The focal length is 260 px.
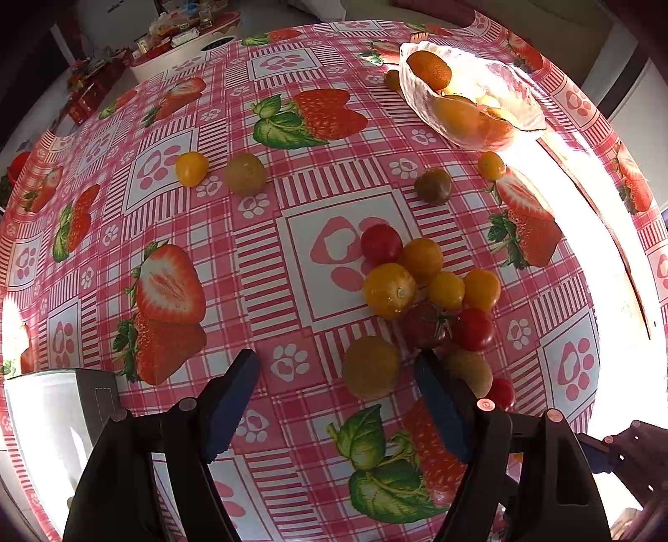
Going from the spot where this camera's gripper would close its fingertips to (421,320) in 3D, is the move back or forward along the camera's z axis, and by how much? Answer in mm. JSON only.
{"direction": "back", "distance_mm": 24}

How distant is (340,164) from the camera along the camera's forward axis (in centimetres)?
15.0

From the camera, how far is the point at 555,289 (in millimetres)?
126

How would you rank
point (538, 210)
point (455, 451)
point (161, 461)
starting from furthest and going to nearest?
point (538, 210) > point (161, 461) > point (455, 451)

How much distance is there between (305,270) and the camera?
130mm

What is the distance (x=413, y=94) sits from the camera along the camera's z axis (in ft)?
0.441

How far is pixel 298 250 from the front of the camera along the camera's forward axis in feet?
0.438

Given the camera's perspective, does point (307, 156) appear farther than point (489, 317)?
Yes

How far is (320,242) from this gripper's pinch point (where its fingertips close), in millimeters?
58

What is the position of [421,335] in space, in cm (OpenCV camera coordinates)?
(3.6, 2.2, 10.5)

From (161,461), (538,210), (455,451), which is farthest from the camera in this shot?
(538,210)

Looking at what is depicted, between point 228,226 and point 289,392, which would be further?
point 228,226

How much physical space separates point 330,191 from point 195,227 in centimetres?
8.5

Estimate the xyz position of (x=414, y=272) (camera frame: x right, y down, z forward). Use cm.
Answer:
(3.6, -0.6, 11.6)

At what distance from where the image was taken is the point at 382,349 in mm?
101

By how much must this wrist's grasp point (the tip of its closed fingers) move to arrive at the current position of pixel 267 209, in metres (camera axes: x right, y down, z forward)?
(-0.040, -0.078, 0.010)

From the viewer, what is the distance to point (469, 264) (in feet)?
0.430

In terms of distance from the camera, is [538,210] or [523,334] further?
[538,210]

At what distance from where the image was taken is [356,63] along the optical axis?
0.192 metres

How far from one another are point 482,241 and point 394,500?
0.154m

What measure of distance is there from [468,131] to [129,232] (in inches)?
9.55

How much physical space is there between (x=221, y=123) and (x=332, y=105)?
9.2 cm

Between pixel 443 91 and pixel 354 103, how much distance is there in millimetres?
71

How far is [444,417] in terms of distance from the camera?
7.7cm

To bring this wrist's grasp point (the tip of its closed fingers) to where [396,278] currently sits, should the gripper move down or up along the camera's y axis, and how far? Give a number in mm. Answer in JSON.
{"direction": "up", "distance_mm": 37}

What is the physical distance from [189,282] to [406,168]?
0.485ft

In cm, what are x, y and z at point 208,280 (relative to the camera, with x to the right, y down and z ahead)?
(-7.0, -0.2, 12.9)
